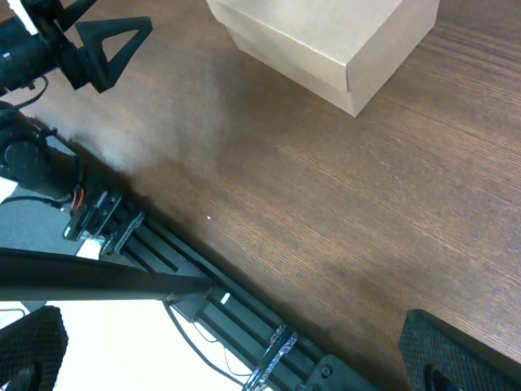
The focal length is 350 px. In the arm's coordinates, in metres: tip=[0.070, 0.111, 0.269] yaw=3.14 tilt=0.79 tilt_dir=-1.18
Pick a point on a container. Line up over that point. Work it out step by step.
Container: pixel (324, 39)
Spot straight below the gripper: (339, 305)
Error right in the image ≈ 0.016 m (measured in the arm's xy plane; from this camera angle, the point appears left of the landing spot)
Error up in the image ≈ 0.228 m
Image right, in the arm's axes = (cos(yaw), sin(yaw)) = (cos(3.14), sin(3.14)) = (-1.000, 0.002)
Image up, in the arm's axes = (-sin(yaw), cos(yaw)) = (-0.002, -1.000)
Move = error right × image right + error up × image up = 0.016 × (-1.000, 0.002) + 0.228 × (-0.002, -1.000) = (-0.016, -0.228) m
New position = tip + move = (0.070, 0.111) + (-0.016, -0.228) = (0.054, -0.117) m
Length of the move = √((-0.016)² + (-0.228)²) = 0.229 m
Lined up before moving (within 0.02 m)? 0.229 ≥ 0.02, so no
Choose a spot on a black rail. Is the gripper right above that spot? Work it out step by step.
Black rail: pixel (216, 289)
Spot straight below the gripper: (339, 305)
Error right in the image ≈ -0.126 m
Error up in the image ≈ 0.016 m
Image right, in the arm's axes = (cos(yaw), sin(yaw)) = (cos(3.14), sin(3.14)) = (-1.000, 0.002)
Image up, in the arm's axes = (-sin(yaw), cos(yaw)) = (-0.002, -1.000)
Move = error right × image right + error up × image up = -0.126 × (-1.000, 0.002) + 0.016 × (-0.002, -1.000) = (0.126, -0.016) m
New position = tip + move = (0.070, 0.111) + (0.126, -0.016) = (0.196, 0.095) m
Length of the move = √(0.126² + (-0.016)²) = 0.127 m
Lined up (within 0.02 m)? 0.127 ≥ 0.02, so no
